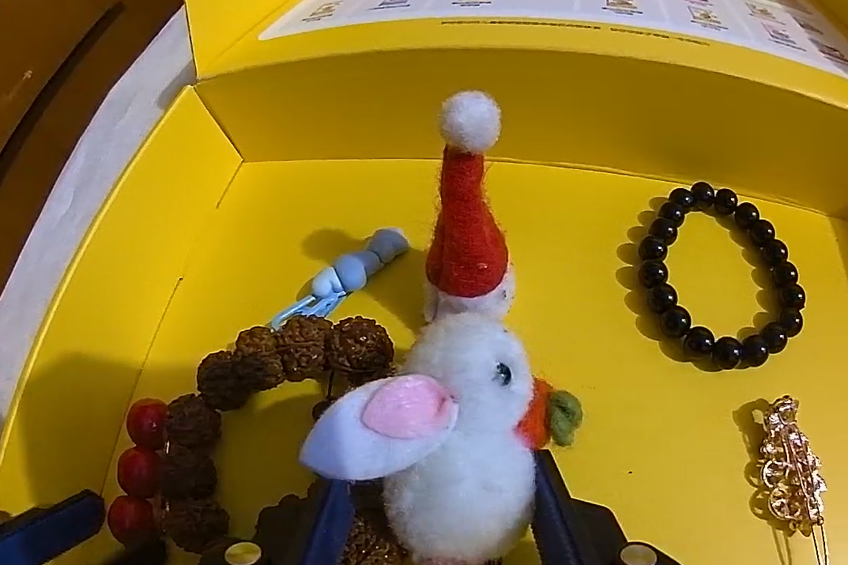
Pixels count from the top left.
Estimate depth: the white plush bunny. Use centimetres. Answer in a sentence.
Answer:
Looking through the camera, the white plush bunny is about 9.7 centimetres away.
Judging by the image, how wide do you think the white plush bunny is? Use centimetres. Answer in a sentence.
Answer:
The white plush bunny has a width of 4.1 centimetres.
